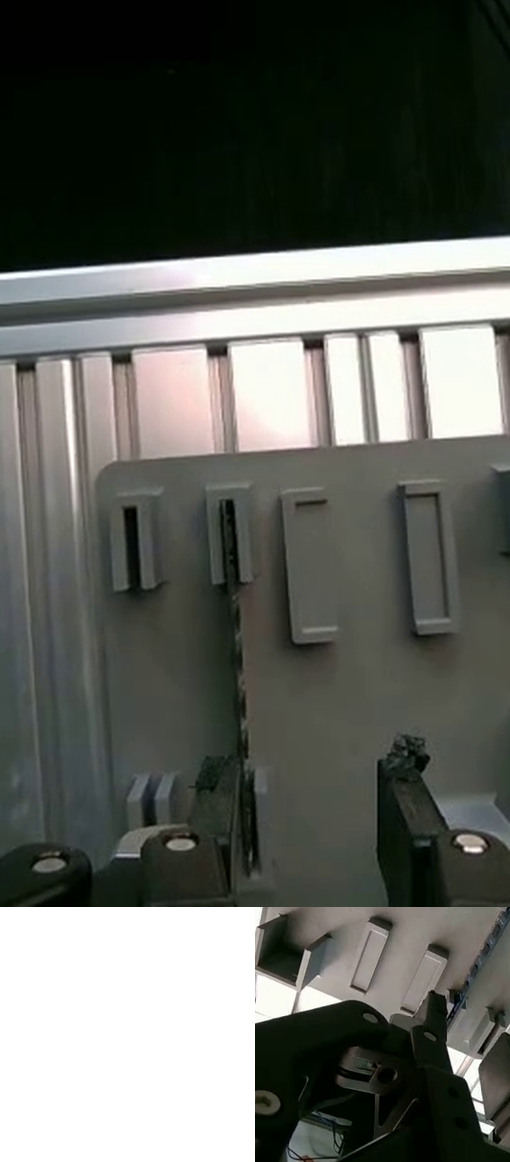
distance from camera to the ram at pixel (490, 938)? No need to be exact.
0.26 m

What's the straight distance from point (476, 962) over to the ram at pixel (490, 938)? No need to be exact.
0.02 m

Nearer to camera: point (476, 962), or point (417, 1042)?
point (417, 1042)

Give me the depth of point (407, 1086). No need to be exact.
0.10 m

